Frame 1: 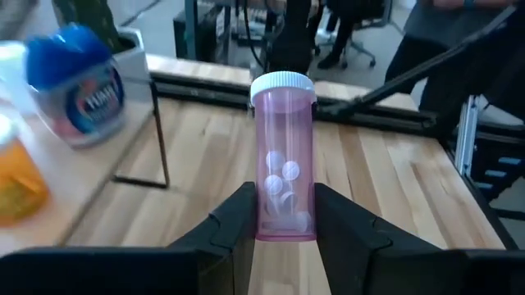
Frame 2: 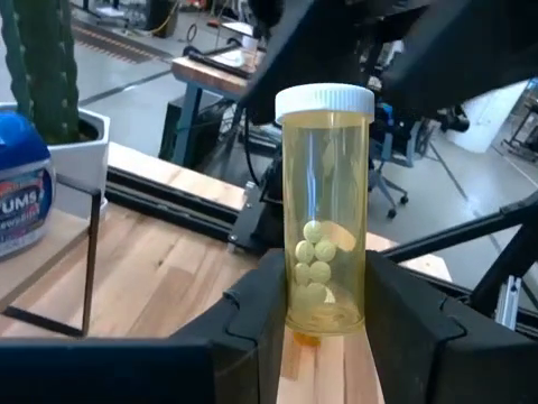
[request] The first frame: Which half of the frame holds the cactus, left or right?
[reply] left
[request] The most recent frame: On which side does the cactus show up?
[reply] left
